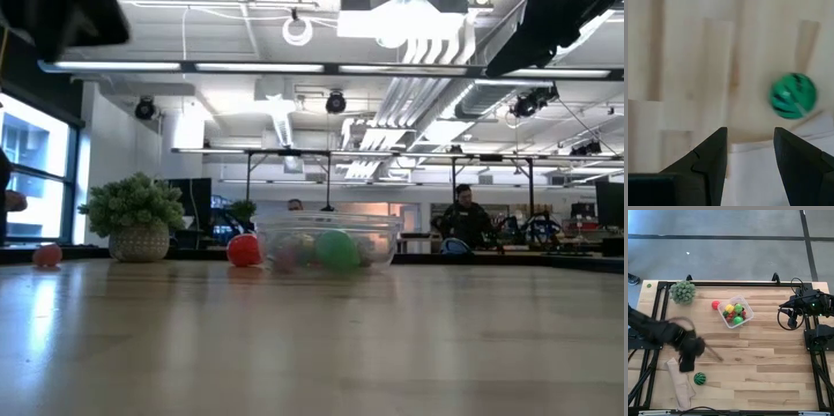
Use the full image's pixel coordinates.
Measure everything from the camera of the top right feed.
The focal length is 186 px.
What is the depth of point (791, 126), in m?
0.29
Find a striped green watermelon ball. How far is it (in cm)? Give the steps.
Pixel: (793, 95)
Edges: (774, 110), (813, 82)
Apparent span = √((813 - 774)² + (110 - 82)²) = 48 px
True span ≈ 5.8 cm
Depth = focal length · true span / apparent span = 186 · 5.8 / 48 = 22.5 cm
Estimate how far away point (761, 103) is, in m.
0.28
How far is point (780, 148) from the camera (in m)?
0.09
